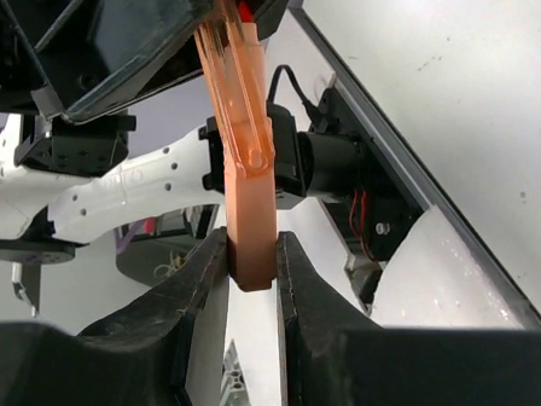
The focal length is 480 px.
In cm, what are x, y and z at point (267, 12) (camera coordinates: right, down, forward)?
(-0.1, -5.0, 12.2)

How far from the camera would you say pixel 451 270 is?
14.12 inches

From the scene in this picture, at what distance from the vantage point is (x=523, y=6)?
301mm

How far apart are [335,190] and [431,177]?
0.10m

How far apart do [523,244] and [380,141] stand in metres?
0.17

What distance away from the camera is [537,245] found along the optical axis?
11.58 inches

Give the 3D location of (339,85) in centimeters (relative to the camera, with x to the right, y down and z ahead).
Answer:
(7.4, -12.6, 50.3)

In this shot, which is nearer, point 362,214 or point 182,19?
point 182,19

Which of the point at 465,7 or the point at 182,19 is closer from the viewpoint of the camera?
the point at 182,19

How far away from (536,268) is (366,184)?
180mm

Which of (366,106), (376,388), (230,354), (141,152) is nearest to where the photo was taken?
(376,388)

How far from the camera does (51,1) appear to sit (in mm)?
138

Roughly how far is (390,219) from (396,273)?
4.8 cm

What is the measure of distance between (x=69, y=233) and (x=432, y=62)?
37.0cm

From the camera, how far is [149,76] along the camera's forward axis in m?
0.13

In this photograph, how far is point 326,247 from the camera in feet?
1.80

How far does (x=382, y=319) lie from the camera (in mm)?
445

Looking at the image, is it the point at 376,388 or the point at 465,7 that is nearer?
the point at 376,388

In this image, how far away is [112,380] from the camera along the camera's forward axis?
4.8cm

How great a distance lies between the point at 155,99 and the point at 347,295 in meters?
0.41

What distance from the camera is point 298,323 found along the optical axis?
79 millimetres

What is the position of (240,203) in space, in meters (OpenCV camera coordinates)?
(-0.008, 0.000, 0.131)

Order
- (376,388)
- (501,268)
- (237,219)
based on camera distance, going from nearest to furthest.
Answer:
(376,388) < (237,219) < (501,268)
